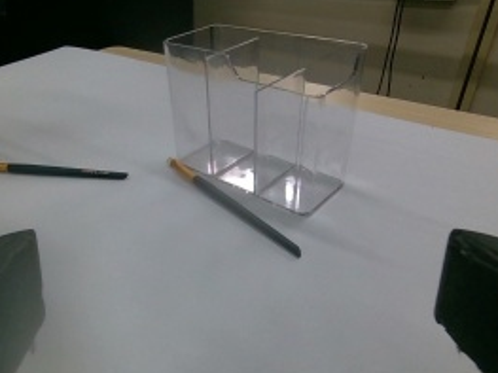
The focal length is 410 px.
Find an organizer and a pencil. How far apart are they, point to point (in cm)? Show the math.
Organizer: at (290, 154), depth ≈ 25.9 cm
Pencil: at (235, 207), depth ≈ 28.8 cm
Gap across the image ≈ 4.6 cm
Depth gap = 28.8 - 25.9 = 2.9 cm
Straight-line distance = sqrt(gap across the image^2 + depth gap^2) = sqrt(4.6^2 + 2.9^2) = 5.4 cm
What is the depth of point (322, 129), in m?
0.249
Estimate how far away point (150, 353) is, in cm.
20.2
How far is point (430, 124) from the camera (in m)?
0.424
